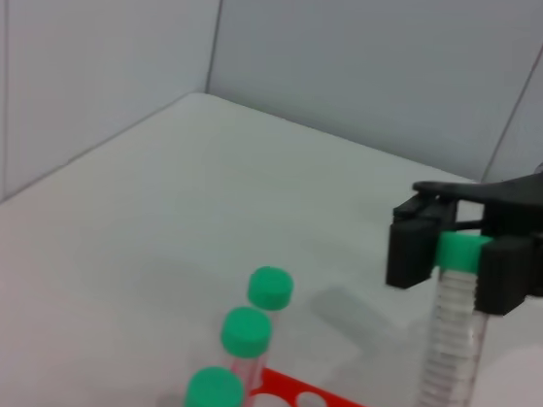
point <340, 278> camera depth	50.1 centimetres
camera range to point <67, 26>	48.9 centimetres
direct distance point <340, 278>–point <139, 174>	21.8 centimetres
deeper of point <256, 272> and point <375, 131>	point <375, 131>
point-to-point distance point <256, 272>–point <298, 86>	53.5 centimetres
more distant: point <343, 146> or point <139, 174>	point <343, 146>
